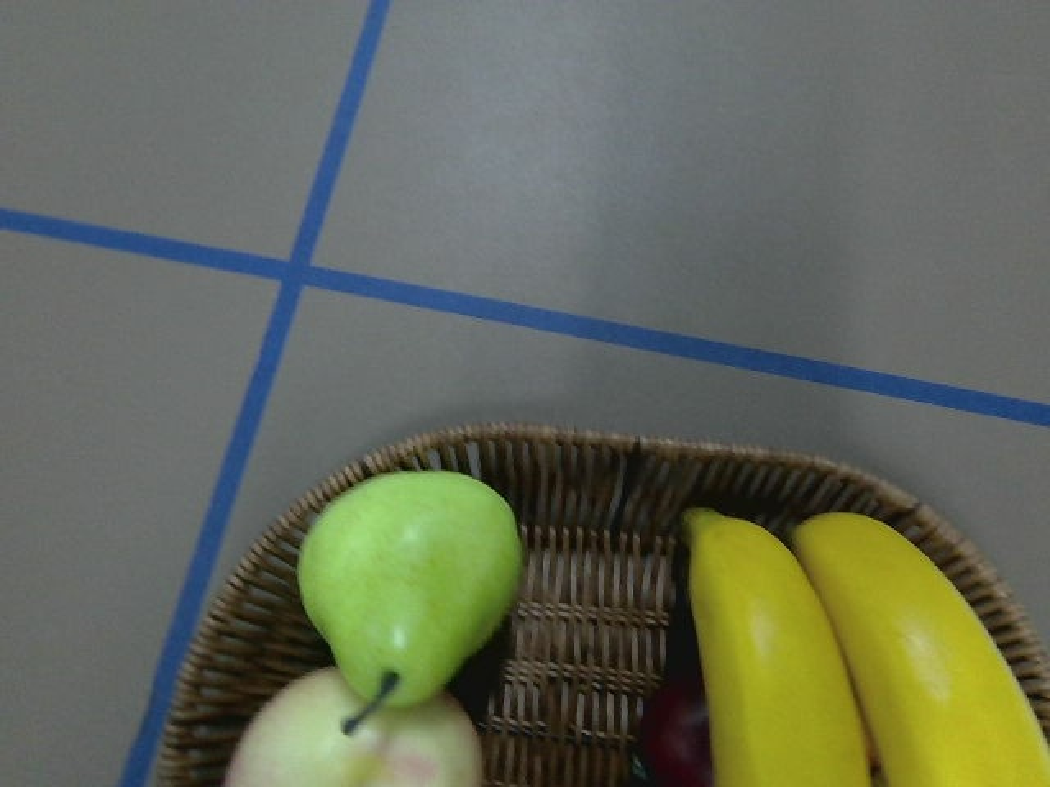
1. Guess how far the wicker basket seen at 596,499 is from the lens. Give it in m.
0.305 metres from the camera.
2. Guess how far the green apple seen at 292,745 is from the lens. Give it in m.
0.229 metres from the camera.
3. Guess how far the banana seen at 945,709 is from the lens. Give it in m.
0.195 metres from the camera.
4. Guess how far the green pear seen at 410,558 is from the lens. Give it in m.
0.236 metres from the camera.
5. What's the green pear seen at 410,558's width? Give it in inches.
That'd be about 2.8 inches.
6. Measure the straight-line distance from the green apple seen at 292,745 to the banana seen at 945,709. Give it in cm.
They're about 18.4 centimetres apart.
